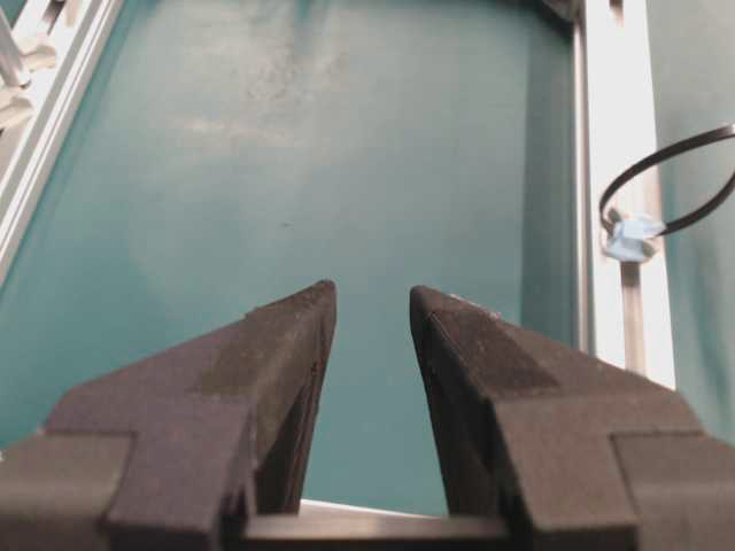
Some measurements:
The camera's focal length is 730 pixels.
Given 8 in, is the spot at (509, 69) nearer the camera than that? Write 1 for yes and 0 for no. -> 0
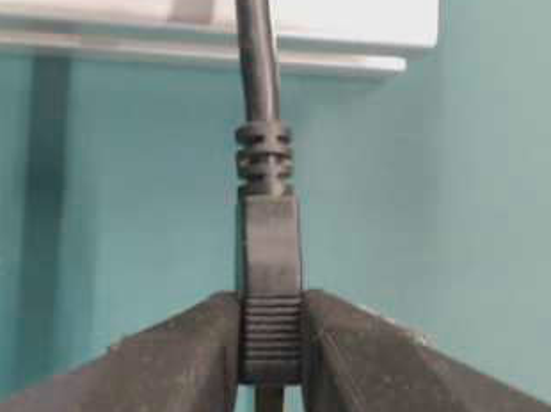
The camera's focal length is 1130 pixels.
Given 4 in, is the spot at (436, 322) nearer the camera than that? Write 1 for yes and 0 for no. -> 0
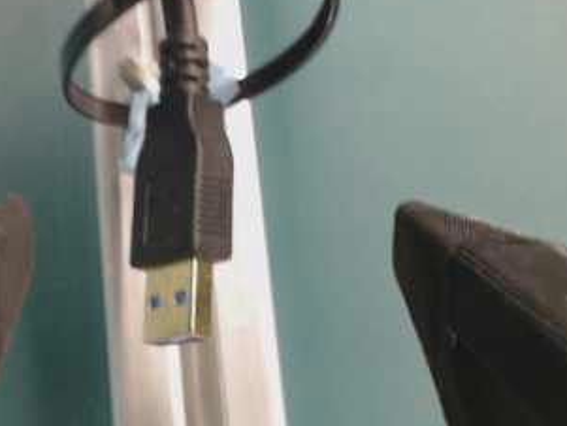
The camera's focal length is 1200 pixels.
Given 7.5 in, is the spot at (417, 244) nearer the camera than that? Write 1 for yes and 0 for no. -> 1
